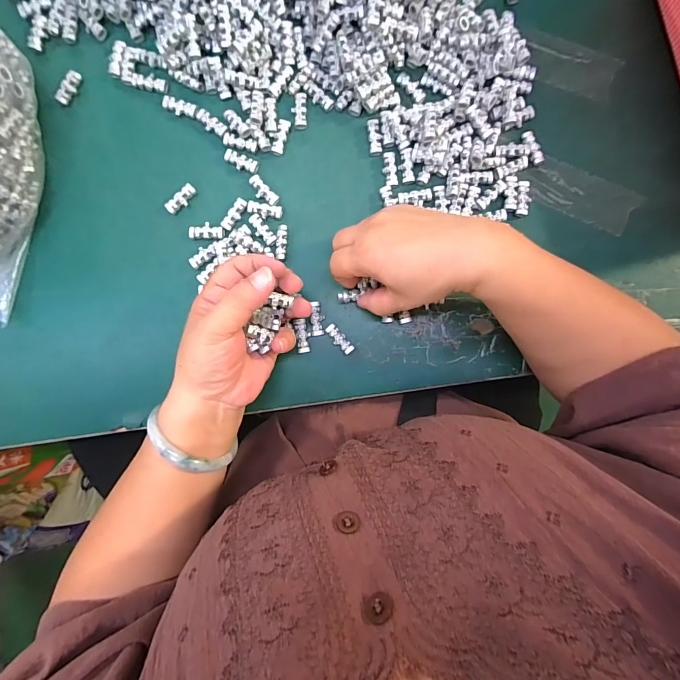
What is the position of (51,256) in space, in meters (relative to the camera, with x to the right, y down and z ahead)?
(-0.254, -0.073, 0.327)

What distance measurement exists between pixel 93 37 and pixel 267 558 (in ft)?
1.47

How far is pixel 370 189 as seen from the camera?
0.34 meters

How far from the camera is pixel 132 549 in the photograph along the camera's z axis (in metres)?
0.26

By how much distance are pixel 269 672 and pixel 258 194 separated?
321 millimetres

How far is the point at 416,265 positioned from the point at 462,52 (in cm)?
22.3

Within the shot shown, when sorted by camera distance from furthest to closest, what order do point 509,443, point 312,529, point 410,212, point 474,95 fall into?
point 474,95, point 410,212, point 509,443, point 312,529

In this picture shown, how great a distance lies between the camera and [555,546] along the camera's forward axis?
17.8 cm

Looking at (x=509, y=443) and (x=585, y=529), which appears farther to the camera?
(x=509, y=443)

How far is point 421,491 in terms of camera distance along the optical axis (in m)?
0.21

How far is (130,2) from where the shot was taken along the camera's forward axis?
1.059 feet

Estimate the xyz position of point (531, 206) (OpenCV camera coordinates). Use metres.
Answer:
(0.172, -0.120, 0.335)

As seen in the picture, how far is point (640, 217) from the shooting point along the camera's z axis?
336 millimetres

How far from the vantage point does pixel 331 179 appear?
335 mm

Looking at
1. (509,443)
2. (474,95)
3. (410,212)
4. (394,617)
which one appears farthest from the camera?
(474,95)

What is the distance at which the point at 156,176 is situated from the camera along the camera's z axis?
332 millimetres

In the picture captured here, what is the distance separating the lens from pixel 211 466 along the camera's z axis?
26.2 centimetres

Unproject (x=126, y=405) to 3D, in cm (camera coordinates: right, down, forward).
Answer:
(-18.6, 5.7, 32.5)

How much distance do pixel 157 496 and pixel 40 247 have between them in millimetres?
242

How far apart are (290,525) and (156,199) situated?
0.967ft

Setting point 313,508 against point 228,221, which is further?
point 228,221

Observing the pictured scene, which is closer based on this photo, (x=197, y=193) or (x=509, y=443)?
(x=509, y=443)

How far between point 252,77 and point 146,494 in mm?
351
